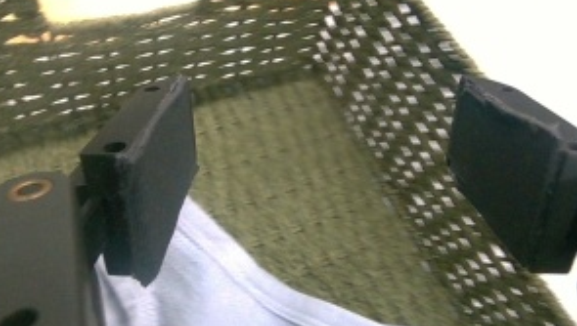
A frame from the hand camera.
Report the depth value at the spot at pixel [335, 303]. Use a full sentence. Answer: The spot at pixel [335, 303] appears at a camera distance of 23.8 cm.
What's the depth of the spot at pixel [292, 159] in this frame? Use a full sentence. Answer: The distance from the camera to the spot at pixel [292, 159] comes out to 28.1 cm.
i need the depth for the spot at pixel [415, 88]
Use a full sentence. Answer: Measured from the camera, the spot at pixel [415, 88] is 22.7 cm away.
